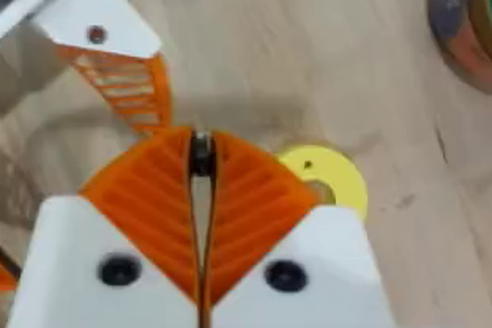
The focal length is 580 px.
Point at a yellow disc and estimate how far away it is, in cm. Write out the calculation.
Position in the image: (316, 161)
Edges: (295, 147), (366, 199)
Size in the image = √((366 − 295)² + (199 − 147)²) = 88 px
Real size ≈ 7.1 cm
Distance = focal length × real size ÷ size in the image = 580 × 7.1 ÷ 88 = 46.8 cm
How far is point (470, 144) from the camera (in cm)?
47.7
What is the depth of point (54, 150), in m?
0.456
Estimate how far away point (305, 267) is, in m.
0.135
